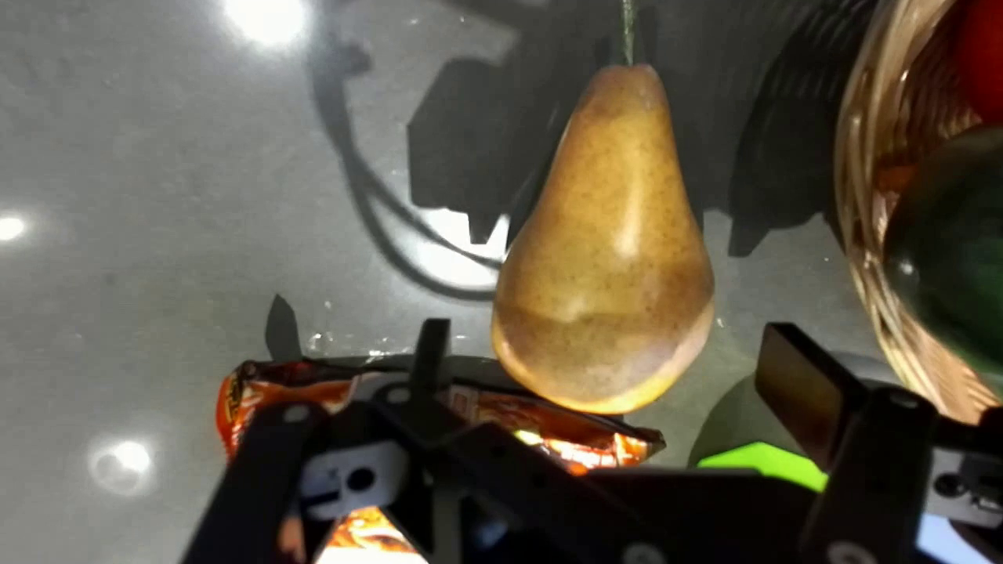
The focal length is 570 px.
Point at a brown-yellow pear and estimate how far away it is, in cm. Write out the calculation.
Pixel: (607, 235)
Edge pixels: (557, 403), (676, 148)
Size in pixels = √((676 - 557)² + (403 - 148)²) = 281 px
Actual size ≈ 8.3 cm
Depth = focal length · actual size / size in pixels = 570 · 8.3 / 281 = 16.8 cm
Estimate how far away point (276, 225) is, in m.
0.219
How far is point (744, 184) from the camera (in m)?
0.207
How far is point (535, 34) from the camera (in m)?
0.191
